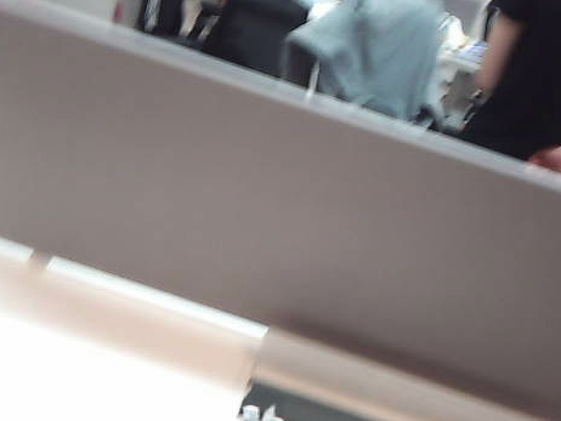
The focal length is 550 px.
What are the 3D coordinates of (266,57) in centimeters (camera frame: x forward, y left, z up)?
(223.9, 5.5, 61.6)

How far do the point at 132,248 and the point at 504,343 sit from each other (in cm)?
46.3

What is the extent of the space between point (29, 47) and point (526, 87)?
107.6 centimetres

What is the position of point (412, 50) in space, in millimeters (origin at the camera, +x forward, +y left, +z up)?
(1435, -344, 418)

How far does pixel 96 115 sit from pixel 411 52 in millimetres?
1033

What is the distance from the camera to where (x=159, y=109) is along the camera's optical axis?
59.3 cm

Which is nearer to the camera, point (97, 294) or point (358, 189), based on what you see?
point (358, 189)

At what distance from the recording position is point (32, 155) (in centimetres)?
65.4

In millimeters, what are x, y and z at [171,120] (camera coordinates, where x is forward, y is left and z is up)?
(596, 115, 96)

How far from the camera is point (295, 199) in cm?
60.9

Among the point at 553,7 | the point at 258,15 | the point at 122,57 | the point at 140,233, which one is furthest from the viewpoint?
the point at 258,15

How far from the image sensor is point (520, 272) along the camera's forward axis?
597 millimetres

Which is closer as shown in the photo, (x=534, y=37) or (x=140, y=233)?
(x=140, y=233)

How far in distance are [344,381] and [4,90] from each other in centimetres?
52.1

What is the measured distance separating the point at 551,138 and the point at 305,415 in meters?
0.960

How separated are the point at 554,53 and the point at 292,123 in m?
0.911

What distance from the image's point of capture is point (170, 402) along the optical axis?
63.6 centimetres

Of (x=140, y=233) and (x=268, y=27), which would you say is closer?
(x=140, y=233)

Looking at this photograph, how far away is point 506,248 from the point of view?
58.7cm

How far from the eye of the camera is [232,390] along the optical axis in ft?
2.217

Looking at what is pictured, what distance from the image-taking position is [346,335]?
2.246ft

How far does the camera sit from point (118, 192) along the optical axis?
0.652 metres

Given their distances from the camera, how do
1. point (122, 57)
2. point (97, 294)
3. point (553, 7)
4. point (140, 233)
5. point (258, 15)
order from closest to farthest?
1. point (122, 57)
2. point (140, 233)
3. point (97, 294)
4. point (553, 7)
5. point (258, 15)
